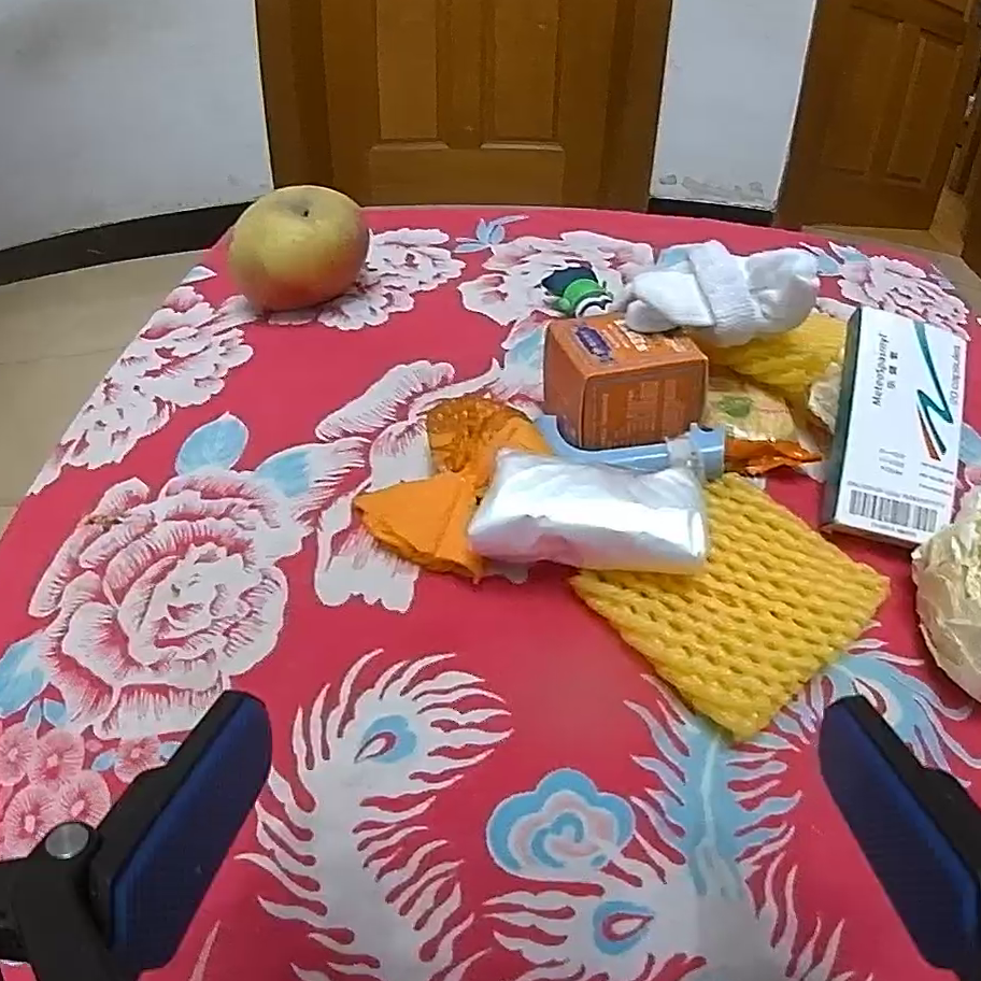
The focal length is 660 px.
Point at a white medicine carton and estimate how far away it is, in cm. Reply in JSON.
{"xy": [901, 434], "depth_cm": 22.3}
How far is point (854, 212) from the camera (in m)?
1.888
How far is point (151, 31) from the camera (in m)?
1.094
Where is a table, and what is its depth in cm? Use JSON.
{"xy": [772, 875], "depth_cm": 15.2}
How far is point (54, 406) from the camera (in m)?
1.132
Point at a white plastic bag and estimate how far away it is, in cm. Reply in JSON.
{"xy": [592, 525], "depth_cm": 19.2}
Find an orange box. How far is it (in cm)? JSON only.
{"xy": [624, 380], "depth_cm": 22.5}
